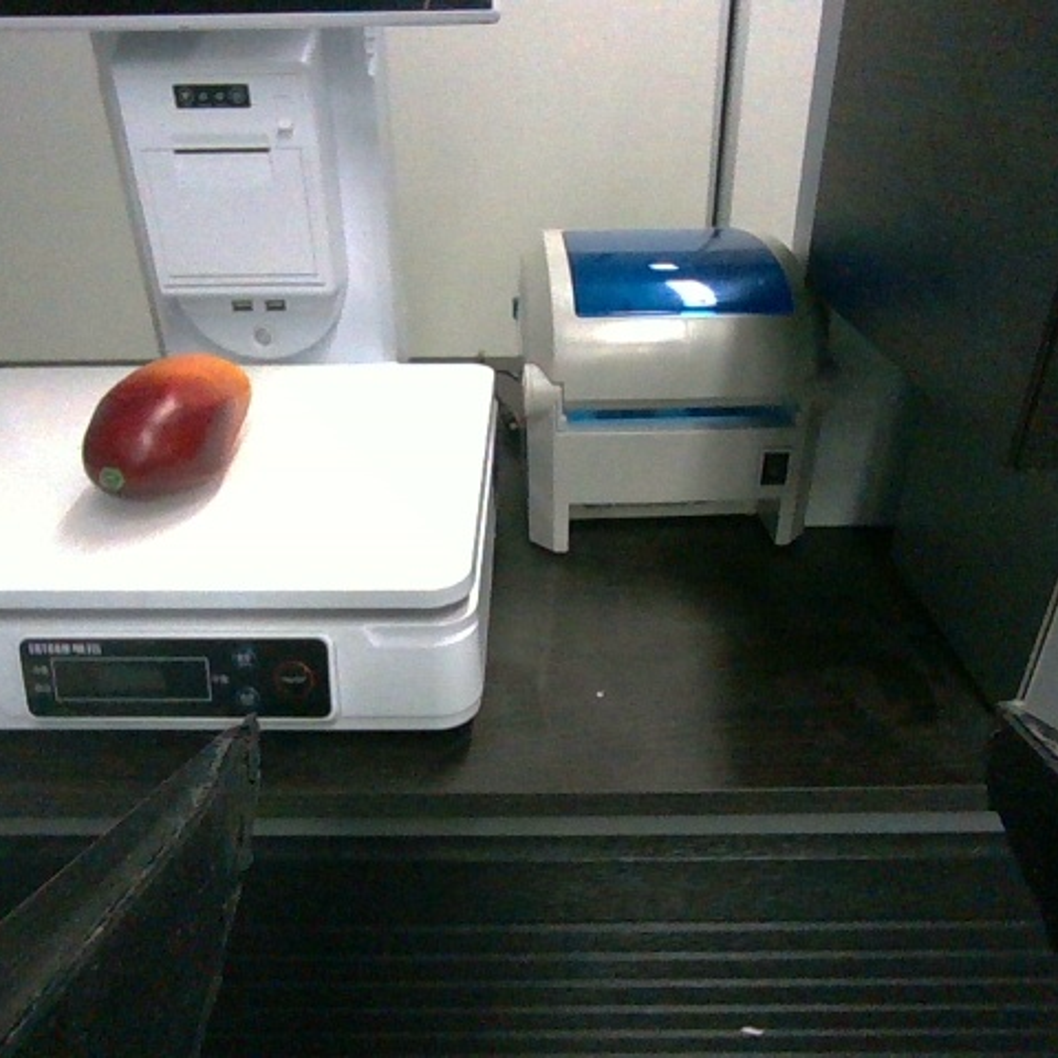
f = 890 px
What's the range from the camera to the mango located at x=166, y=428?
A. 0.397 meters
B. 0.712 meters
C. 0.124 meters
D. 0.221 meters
A
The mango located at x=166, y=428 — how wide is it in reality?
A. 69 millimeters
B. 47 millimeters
A
